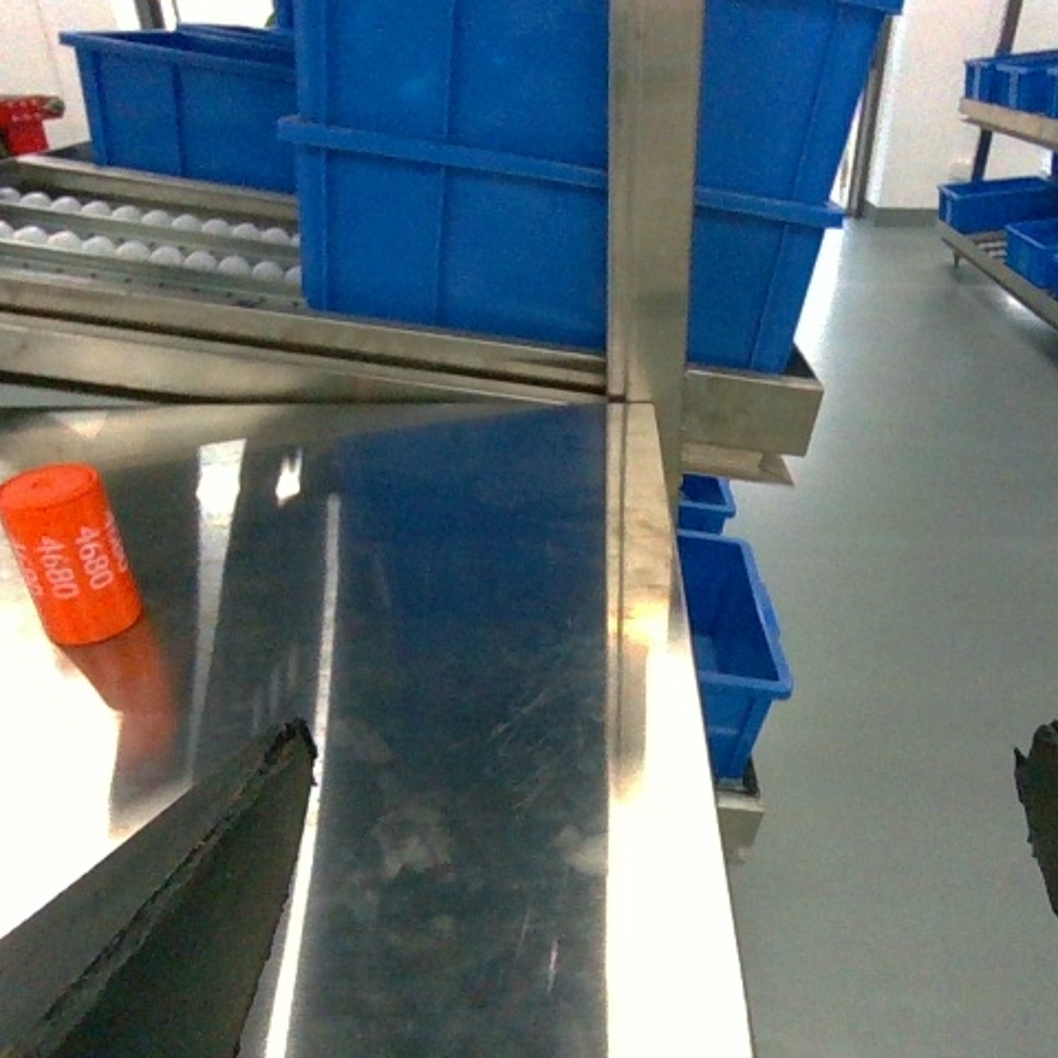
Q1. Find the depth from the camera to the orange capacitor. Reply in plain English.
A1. The depth is 423 mm.

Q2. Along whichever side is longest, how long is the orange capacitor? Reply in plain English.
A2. About 92 mm.

